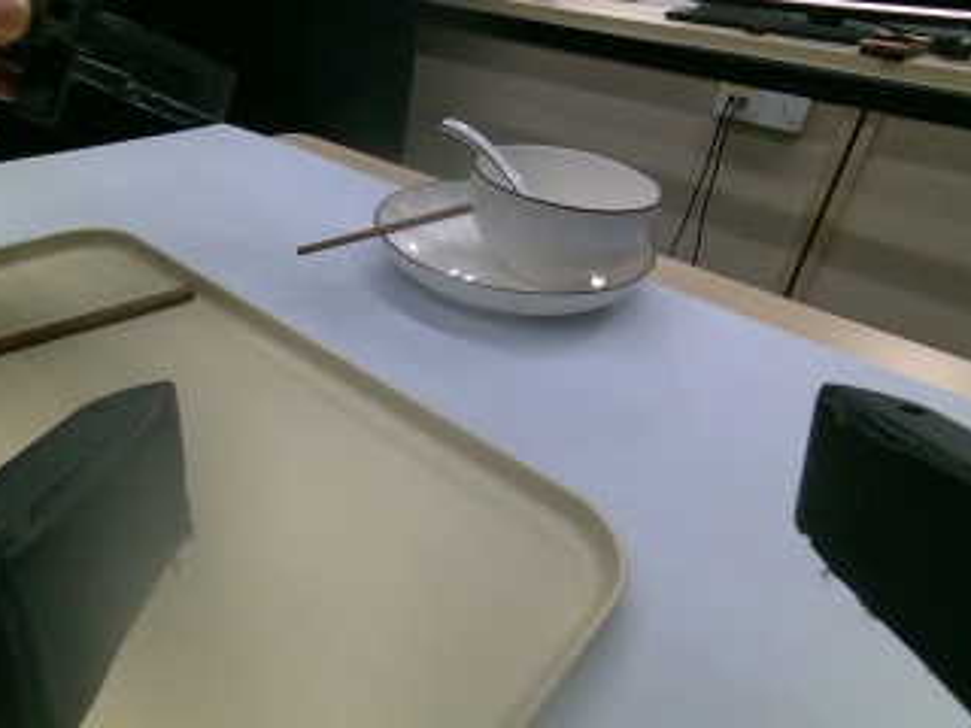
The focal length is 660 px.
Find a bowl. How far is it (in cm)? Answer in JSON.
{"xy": [562, 235], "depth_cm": 36.1}
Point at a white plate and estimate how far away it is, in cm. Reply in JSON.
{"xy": [441, 250], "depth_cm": 44.1}
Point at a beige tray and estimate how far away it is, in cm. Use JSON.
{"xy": [392, 593], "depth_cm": 22.1}
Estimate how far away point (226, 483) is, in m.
0.26
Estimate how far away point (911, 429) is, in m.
0.08
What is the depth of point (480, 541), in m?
0.24
